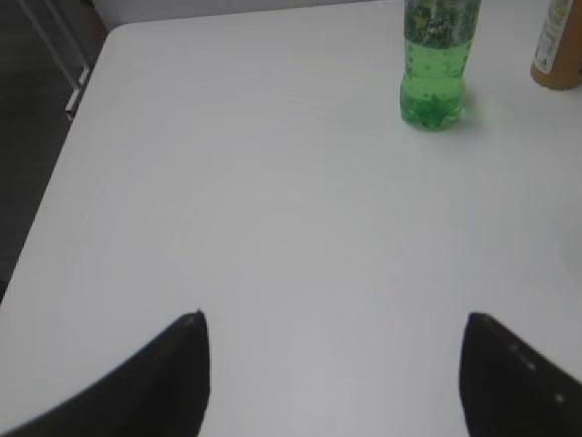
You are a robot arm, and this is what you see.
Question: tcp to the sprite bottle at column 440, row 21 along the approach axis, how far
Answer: 287 mm

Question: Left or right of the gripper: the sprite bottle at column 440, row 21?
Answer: Right

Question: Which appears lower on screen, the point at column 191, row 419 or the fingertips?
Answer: The point at column 191, row 419

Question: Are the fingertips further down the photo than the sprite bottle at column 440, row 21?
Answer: Yes

